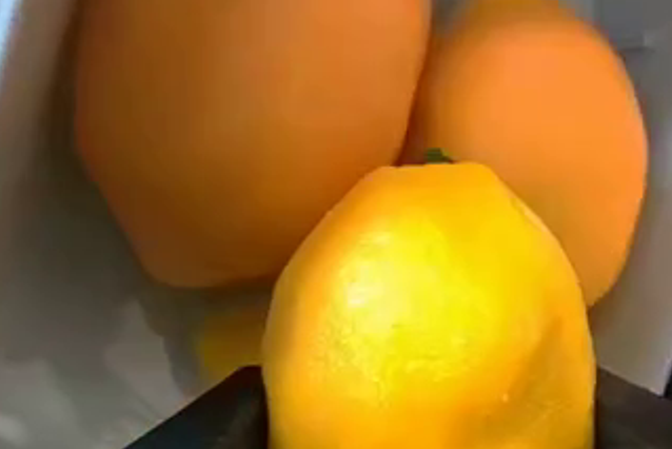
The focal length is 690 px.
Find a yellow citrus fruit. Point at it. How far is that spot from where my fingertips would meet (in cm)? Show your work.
Where the fingertips would meet: at (440, 411), depth ≈ 10.9 cm
Yellow citrus fruit: at (426, 353), depth ≈ 8.1 cm
Ahead = object depth − fingertip depth = 8.1 − 10.9 = -2.8 cm
Right of the fingertips ≈ -0.4 cm
Down from the fingertips ≈ -1.2 cm
Total distance = √(ahead² + right² + down²) = √((-2.8)² + (-0.4)² + (-1.2)²) = 3.1 cm
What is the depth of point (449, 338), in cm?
8.1
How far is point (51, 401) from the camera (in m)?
0.160
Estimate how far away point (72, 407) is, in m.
0.162
